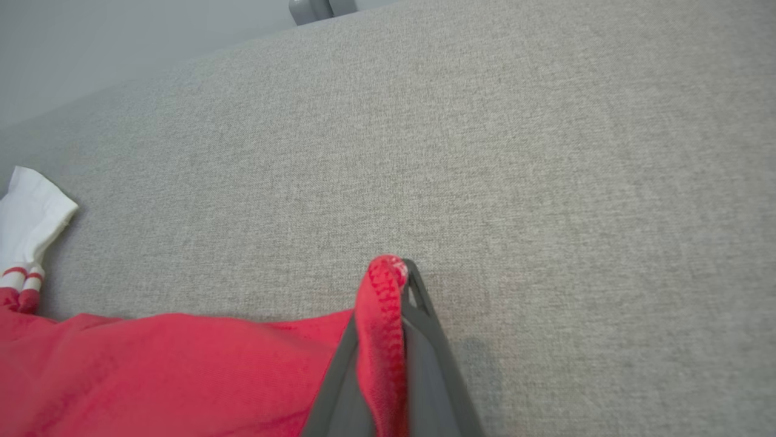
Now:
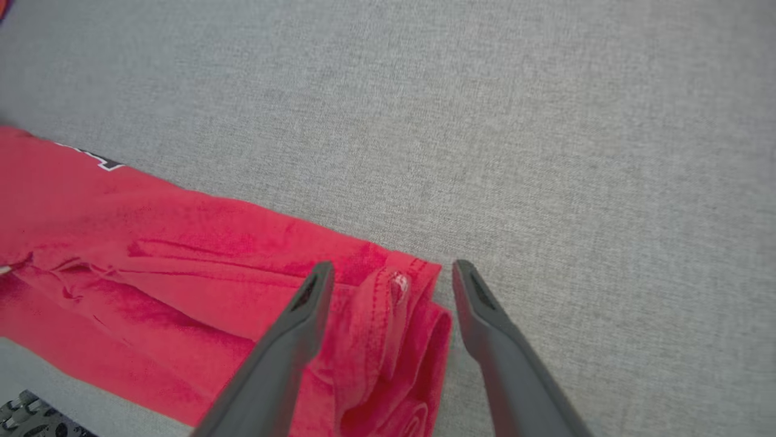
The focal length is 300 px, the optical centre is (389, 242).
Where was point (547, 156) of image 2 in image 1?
[561, 364]
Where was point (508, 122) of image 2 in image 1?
[493, 323]
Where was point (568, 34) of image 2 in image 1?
[525, 180]
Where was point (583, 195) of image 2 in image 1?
[630, 413]
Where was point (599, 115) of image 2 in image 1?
[606, 284]
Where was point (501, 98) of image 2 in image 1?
[472, 290]
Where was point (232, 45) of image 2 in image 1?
[141, 280]
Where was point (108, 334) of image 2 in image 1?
out of view
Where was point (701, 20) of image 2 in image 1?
[676, 114]
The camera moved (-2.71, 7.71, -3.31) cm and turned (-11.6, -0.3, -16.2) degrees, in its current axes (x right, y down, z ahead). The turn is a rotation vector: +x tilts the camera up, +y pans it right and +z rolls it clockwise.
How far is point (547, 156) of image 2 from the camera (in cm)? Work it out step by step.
Same point in image 1: (561, 364)
Lens distortion: small
Without the rotation = (561, 364) rotated by (11.6, 0.3, 16.2) degrees = (521, 338)
Disparity in y = 338 - 156 = 182 px
Pixels from centre = 338 - 242 = 96 px
Depth = (focal length * move down - pixels from centre * move ahead) / disparity = (300 * 7.71 - 96 * (-3.31)) / 182 = (2313 - (-317.76)) / 182 = 2630.76 / 182 = 14.5 cm
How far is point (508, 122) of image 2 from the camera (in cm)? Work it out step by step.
Same point in image 1: (493, 323)
Lens distortion: small
Without the rotation = (493, 323) rotated by (11.6, 0.3, 16.2) degrees = (473, 286)
Disparity in y = 286 - 122 = 164 px
Pixels from centre = 286 - 242 = 44 px
Depth = (focal length * move down - pixels from centre * move ahead) / disparity = (300 * 7.71 - 44 * (-3.31)) / 164 = (2313 - (-145.64)) / 164 = 2458.64 / 164 = 15.0 cm
